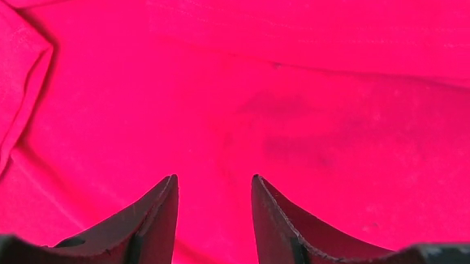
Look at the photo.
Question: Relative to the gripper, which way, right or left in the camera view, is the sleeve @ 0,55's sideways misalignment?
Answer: left

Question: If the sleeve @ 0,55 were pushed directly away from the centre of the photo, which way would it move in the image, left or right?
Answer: left

